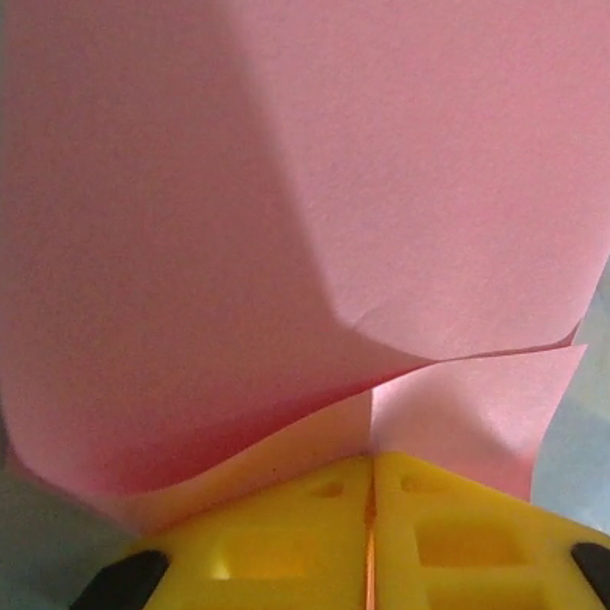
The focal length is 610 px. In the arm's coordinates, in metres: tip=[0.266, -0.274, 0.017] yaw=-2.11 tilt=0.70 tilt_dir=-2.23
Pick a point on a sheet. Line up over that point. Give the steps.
Sheet: at (328, 148)
Spot straight below the gripper: (364, 480)
Offset right in the image ≈ -0.005 m
Offset up in the image ≈ 0.055 m
Image right, in the arm's axes = (cos(yaw), sin(yaw)) = (cos(-2.11), sin(-2.11)) = (-0.513, -0.858)
Image up, in the arm's axes = (-sin(yaw), cos(yaw)) = (0.858, -0.513)
Move = offset right × image right + offset up × image up = -0.005 × (-0.513, -0.858) + 0.055 × (0.858, -0.513) = (0.050, -0.024) m
Goal = tip + move = (0.266, -0.274) + (0.050, -0.024) = (0.316, -0.298) m
Length of the move = √(0.050² + (-0.024)²) = 0.055 m
Lined up to begin with (within 0.02 m)? 0.055 ≥ 0.02, so no
